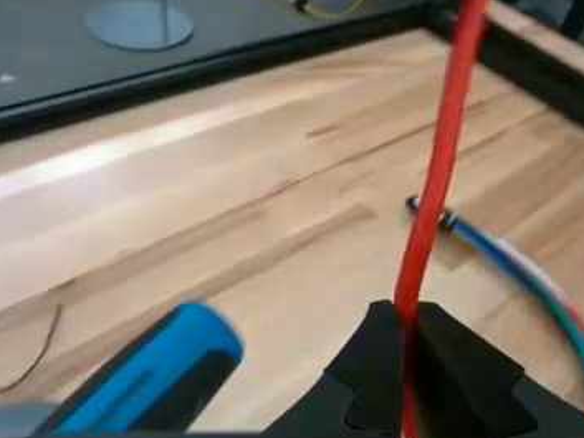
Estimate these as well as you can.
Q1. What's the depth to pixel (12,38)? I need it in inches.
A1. about 82 in

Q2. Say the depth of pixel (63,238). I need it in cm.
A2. about 35 cm

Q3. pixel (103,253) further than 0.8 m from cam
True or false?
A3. false

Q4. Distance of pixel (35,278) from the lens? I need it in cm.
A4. about 33 cm

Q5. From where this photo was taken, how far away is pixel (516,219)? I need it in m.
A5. about 0.42 m

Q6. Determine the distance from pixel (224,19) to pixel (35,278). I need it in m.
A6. about 2.30 m

